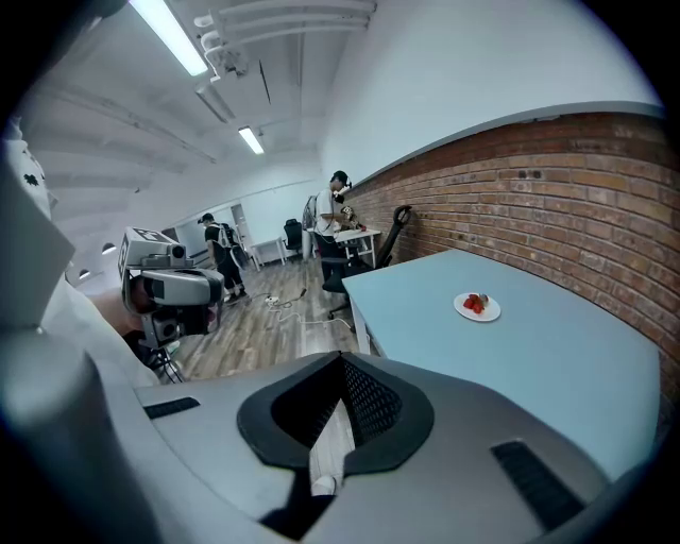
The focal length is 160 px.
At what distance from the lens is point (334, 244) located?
184.1 cm

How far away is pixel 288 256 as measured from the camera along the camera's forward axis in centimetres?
425.2

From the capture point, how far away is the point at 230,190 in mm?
3492

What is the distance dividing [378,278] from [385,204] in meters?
1.26

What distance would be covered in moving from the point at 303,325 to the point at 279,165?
13.135ft

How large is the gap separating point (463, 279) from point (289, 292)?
2293 millimetres

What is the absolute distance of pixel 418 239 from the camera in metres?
1.31

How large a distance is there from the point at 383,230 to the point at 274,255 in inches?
128.88

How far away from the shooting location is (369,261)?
2261mm

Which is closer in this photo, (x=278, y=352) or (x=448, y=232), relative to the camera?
(x=448, y=232)

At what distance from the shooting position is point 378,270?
84.8 cm

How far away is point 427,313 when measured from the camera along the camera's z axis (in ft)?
1.53

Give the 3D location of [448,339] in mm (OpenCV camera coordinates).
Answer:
(283, 179, 358)

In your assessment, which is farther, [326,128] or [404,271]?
[326,128]

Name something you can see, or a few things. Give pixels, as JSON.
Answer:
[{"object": "plate", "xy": [490, 311]}]

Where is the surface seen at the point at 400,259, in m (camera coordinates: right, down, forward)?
(0.641, -0.129, 1.696)

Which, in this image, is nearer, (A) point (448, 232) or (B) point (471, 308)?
(B) point (471, 308)

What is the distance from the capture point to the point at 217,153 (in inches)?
109.94
